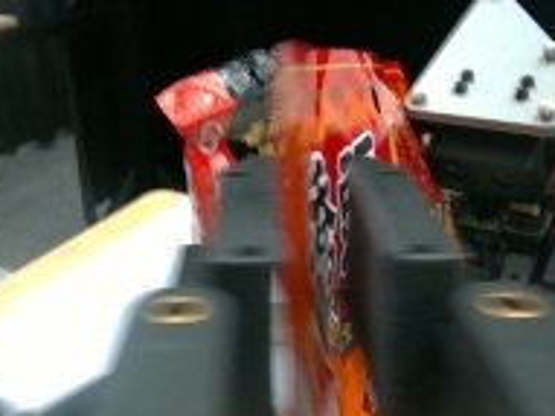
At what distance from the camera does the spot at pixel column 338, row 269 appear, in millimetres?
117 millimetres.
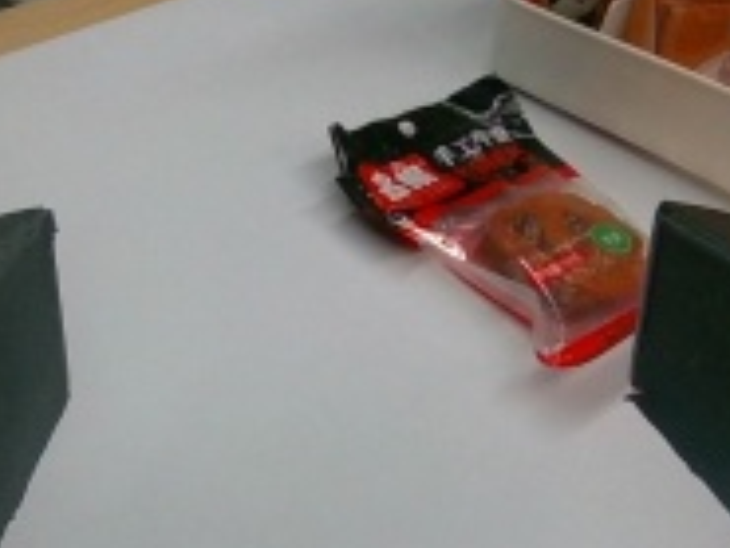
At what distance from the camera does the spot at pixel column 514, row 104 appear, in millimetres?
407 millimetres.
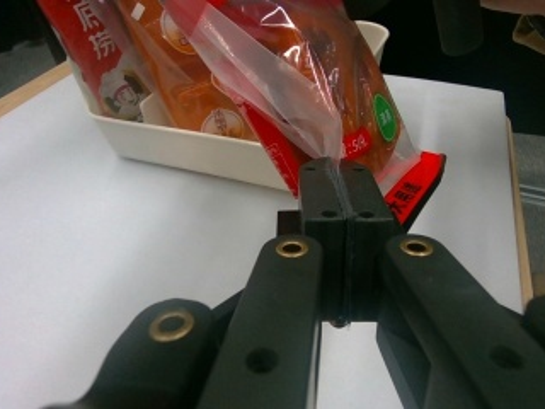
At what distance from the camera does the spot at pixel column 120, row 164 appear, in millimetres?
348 millimetres.
